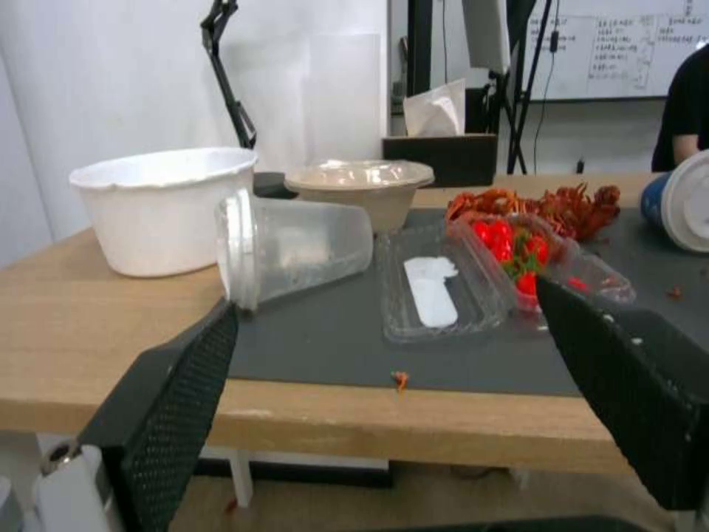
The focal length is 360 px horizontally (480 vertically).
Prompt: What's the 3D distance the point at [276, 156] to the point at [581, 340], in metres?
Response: 0.832

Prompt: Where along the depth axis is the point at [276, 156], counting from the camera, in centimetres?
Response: 86.2

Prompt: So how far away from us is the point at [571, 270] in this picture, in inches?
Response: 14.4

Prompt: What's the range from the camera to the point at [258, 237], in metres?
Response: 0.326

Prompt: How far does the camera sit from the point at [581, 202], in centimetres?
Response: 51.2

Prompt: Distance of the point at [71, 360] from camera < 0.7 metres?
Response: Yep.

